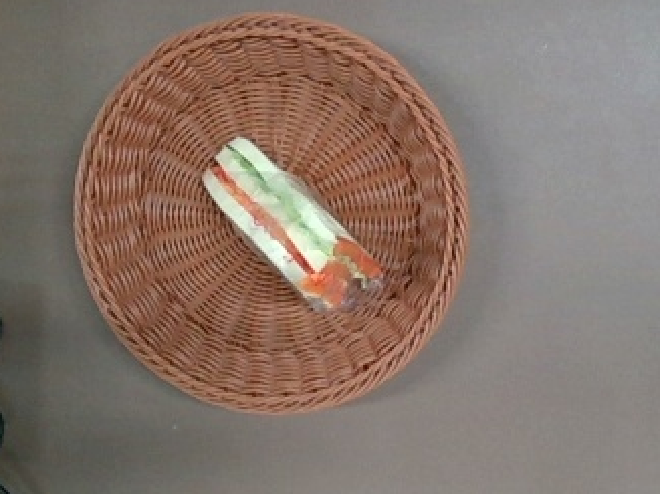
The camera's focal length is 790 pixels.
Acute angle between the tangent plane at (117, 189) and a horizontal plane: 49°
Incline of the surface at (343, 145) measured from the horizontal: 1°
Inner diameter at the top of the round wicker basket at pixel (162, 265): 27.2 centimeters
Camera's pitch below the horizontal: 83°
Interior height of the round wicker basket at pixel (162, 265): 4.2 centimeters
